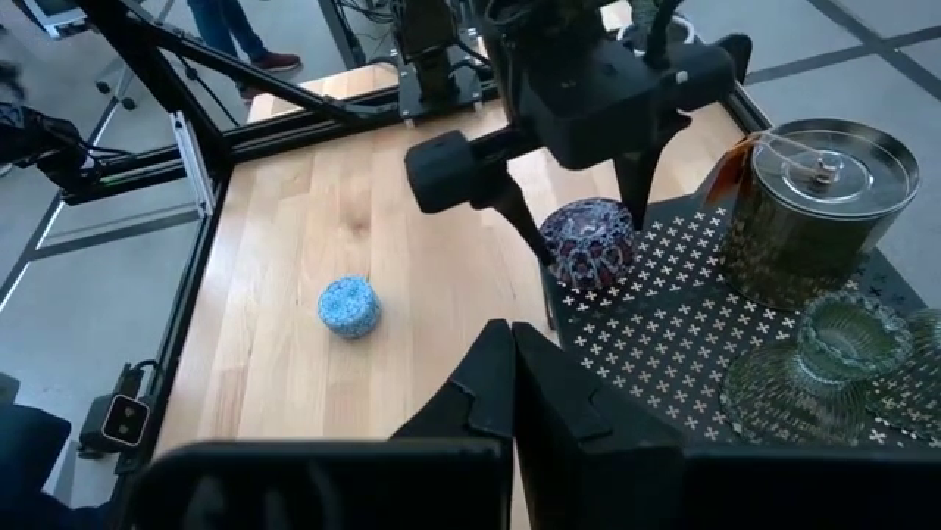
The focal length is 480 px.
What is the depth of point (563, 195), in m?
0.58
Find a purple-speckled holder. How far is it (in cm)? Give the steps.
Location: (585, 230)
Opposite edges: (580, 200), (600, 287)
Size in pixels = sqrt((600 - 580)^2 + (287 - 200)^2) = 89 px
True size ≈ 6.1 cm
Depth = focal length * true size / size in pixels = 480 * 6.1 / 89 = 32.9 cm
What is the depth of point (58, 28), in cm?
239.0
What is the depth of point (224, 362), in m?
0.53
